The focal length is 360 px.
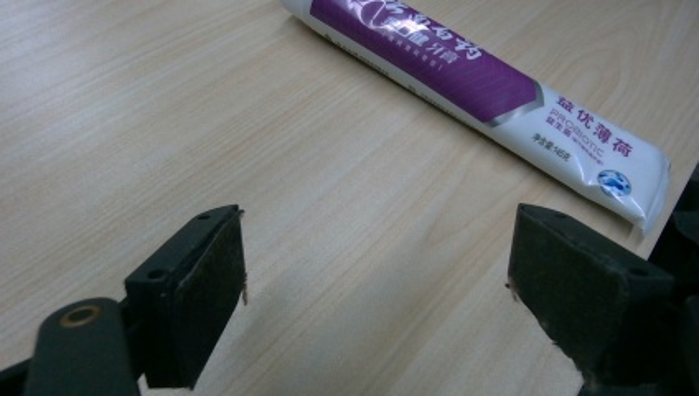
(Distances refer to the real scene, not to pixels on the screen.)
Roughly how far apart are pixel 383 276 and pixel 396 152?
56 millimetres

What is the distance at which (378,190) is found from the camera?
0.480 ft

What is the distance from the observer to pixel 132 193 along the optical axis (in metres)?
0.135

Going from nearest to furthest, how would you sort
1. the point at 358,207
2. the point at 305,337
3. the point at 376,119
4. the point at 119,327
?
the point at 119,327 < the point at 305,337 < the point at 358,207 < the point at 376,119

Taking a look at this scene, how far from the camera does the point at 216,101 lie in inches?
6.35

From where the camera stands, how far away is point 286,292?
0.401ft

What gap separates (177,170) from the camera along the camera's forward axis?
0.142 m

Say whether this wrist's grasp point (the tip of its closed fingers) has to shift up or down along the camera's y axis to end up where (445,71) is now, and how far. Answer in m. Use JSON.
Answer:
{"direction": "up", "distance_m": 0.063}

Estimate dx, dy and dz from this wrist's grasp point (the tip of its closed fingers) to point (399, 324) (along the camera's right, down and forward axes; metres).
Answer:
(0.007, 0.035, 0.007)

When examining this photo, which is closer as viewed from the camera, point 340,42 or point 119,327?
point 119,327

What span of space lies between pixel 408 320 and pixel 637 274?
0.242ft

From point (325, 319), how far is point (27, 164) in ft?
0.423

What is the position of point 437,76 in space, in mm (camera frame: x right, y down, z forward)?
(39, -54, 157)

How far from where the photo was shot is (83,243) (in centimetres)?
12.3

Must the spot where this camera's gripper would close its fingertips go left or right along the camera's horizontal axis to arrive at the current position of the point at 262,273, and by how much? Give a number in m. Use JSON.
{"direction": "left", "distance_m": 0.040}

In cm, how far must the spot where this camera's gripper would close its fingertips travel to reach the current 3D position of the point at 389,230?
2.5

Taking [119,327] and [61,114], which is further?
[61,114]

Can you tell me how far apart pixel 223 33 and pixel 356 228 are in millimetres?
127

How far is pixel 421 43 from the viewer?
6.24 inches

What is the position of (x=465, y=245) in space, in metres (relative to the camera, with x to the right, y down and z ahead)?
(0.045, 0.018, 0.138)

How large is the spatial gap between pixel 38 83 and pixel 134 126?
51 millimetres

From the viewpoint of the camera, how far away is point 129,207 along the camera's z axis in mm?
132

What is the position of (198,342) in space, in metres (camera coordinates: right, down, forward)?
(-0.030, 0.028, 0.070)

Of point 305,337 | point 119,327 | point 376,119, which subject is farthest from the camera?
point 376,119

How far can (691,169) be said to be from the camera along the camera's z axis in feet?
0.550

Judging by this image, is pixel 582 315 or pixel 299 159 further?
pixel 299 159

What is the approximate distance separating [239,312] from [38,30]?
0.174 meters
